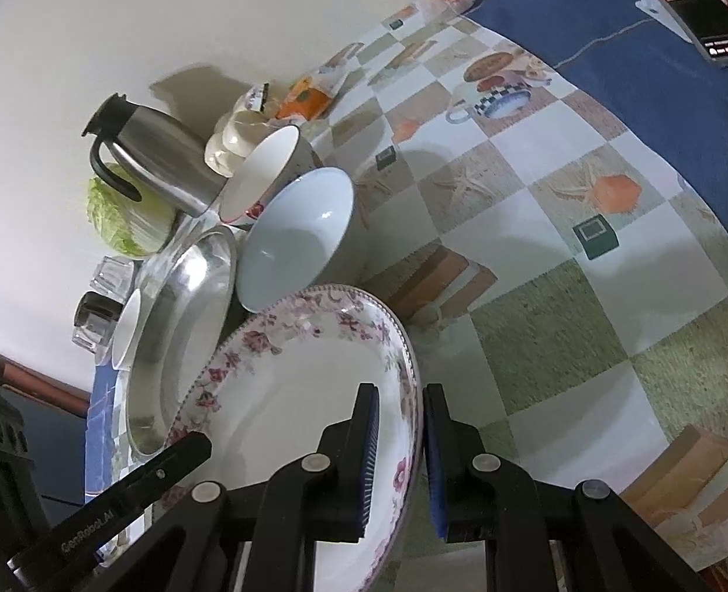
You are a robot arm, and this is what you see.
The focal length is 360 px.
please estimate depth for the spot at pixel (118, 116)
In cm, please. 42.3 cm or so.
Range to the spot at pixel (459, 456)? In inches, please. Maybe 3.1 in.
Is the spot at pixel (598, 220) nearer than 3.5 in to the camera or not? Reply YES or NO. NO.
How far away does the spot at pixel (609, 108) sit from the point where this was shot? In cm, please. Depth: 18.0 cm.
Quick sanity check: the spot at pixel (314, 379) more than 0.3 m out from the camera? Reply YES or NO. NO.
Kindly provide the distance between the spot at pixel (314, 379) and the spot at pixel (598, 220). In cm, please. Looks like 18.0 cm.
